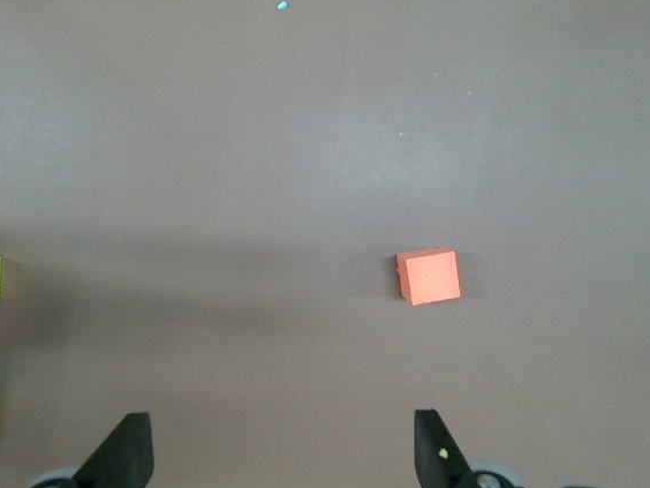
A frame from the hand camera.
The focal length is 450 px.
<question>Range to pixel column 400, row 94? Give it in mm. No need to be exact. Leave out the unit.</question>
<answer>584</answer>
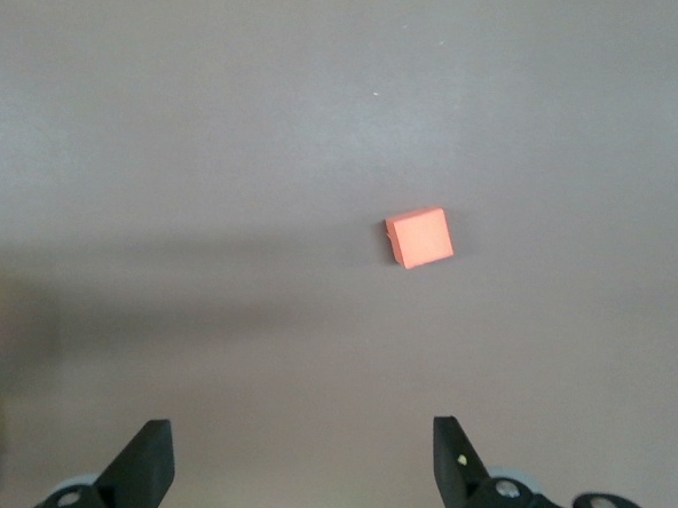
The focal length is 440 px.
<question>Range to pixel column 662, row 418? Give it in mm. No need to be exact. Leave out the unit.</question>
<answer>667</answer>
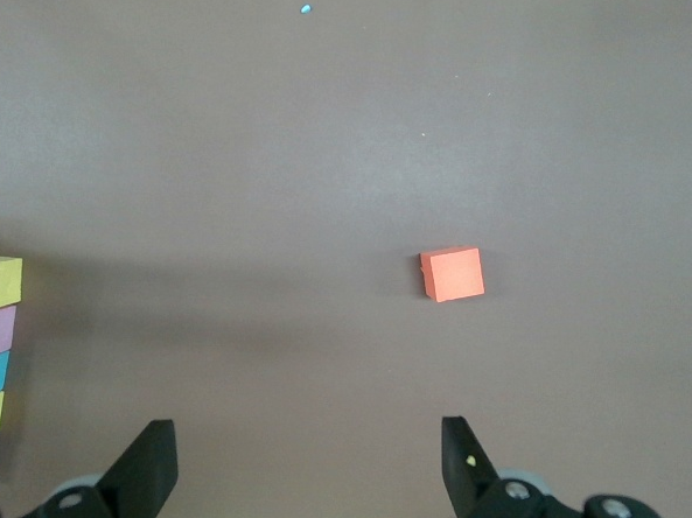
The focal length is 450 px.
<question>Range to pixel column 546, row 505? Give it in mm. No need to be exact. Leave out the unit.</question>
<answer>101</answer>
